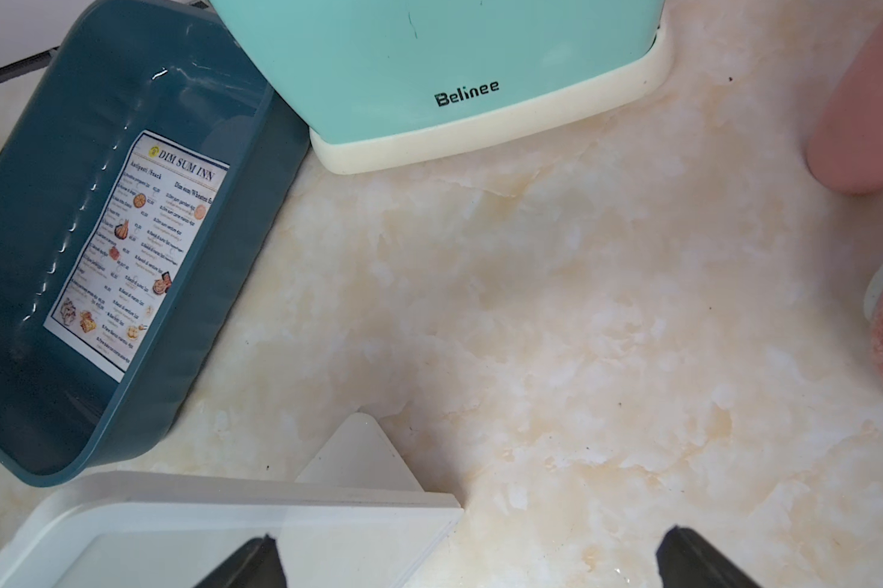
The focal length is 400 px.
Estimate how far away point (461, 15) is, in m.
0.226
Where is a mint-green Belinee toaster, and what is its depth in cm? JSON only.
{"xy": [415, 69], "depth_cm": 25.5}
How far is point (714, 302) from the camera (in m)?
0.273
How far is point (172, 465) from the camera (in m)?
0.346
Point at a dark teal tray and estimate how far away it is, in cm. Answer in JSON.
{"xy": [38, 405], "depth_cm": 36.6}
